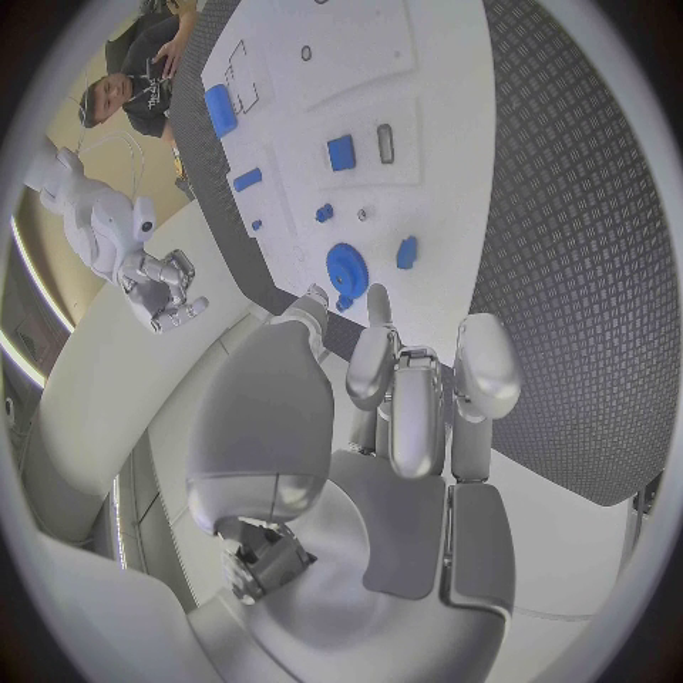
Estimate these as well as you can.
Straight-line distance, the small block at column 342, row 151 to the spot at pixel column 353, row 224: 7 centimetres.
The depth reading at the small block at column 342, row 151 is 12 centimetres.
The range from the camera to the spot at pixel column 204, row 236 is 108 centimetres.
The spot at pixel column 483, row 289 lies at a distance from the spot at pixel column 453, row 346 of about 6 centimetres.
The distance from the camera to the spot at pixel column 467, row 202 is 11 centimetres.
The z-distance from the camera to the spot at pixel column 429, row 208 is 13 centimetres.
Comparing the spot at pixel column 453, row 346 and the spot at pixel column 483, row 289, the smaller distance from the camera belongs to the spot at pixel column 483, row 289.
